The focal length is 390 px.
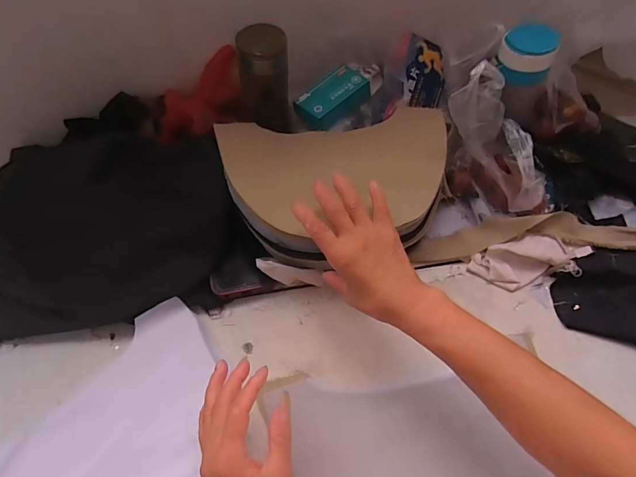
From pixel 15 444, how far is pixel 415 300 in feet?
1.36

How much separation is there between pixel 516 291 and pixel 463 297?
64mm

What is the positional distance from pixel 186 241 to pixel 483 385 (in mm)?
372

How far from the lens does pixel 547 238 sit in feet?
1.58

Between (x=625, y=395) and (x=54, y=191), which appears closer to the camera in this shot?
(x=625, y=395)

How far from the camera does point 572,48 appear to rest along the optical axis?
1.689 feet

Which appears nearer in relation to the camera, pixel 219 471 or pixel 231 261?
pixel 219 471

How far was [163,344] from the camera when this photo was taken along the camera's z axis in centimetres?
43.9

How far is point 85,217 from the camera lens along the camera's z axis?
50.7 cm

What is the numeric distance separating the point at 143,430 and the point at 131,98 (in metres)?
0.47

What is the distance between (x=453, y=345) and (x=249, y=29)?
0.42 meters

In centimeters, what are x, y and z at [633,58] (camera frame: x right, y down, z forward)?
(53.8, -30.7, 66.0)

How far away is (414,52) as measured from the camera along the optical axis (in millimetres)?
542

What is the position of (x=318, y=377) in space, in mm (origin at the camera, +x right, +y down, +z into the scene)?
(0, 153, 434)

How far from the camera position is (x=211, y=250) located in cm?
49.6

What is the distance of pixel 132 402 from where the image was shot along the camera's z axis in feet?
1.34

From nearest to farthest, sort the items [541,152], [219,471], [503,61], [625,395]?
[219,471]
[625,395]
[503,61]
[541,152]

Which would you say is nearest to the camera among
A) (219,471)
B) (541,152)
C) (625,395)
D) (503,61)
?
(219,471)

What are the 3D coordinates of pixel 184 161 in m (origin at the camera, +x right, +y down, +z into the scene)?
(-0.177, -0.101, 0.523)

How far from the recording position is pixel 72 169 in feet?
1.67

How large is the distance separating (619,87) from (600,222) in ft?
1.13

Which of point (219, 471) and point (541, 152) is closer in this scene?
point (219, 471)

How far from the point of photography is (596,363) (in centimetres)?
41.9
